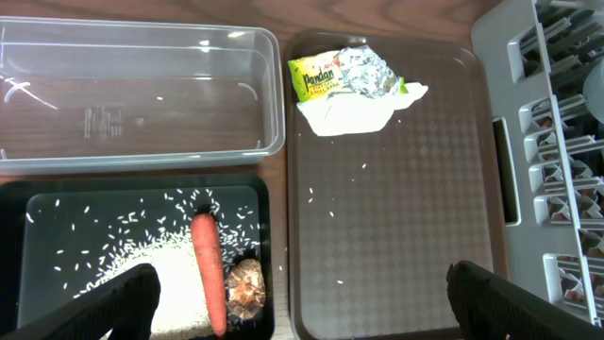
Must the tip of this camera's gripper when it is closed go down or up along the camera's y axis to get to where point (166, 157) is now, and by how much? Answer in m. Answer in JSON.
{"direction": "up", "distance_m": 0.046}

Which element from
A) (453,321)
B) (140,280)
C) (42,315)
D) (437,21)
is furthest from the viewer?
(437,21)

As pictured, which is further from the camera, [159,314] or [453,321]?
[453,321]

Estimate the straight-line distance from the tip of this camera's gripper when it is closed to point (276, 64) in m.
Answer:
0.259

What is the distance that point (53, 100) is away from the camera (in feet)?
1.140

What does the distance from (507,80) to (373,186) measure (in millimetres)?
240

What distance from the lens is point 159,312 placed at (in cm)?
33.1

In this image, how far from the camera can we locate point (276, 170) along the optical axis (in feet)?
1.259

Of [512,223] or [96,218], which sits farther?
[512,223]

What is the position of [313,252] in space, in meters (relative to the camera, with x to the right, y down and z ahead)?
(0.012, 0.101, 0.375)

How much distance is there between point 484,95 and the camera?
0.453 meters

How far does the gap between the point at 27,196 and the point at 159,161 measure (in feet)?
0.555

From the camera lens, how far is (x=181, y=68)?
1.176 feet

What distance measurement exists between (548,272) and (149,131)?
0.512m

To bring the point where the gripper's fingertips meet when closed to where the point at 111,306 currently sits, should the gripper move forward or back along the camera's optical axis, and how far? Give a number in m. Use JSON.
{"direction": "back", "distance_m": 0.023}

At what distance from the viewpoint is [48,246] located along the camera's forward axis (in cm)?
32.3

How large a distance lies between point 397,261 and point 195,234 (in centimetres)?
25.0

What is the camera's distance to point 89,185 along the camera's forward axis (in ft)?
1.104

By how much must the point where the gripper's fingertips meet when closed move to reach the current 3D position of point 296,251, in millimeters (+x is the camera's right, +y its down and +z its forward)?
(-8, 65, 276)

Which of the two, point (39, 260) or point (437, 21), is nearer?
point (39, 260)

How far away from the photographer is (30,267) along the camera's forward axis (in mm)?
317

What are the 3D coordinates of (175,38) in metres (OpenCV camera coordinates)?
(-0.130, -0.133, 0.307)

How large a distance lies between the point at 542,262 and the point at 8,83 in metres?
0.662

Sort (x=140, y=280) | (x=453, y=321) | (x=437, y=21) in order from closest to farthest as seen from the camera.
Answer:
(x=140, y=280) < (x=453, y=321) < (x=437, y=21)

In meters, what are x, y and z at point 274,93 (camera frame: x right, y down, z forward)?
(-0.030, -0.076, 0.307)

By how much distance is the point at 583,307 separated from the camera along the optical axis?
1.114 feet

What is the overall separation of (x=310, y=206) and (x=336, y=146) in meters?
0.085
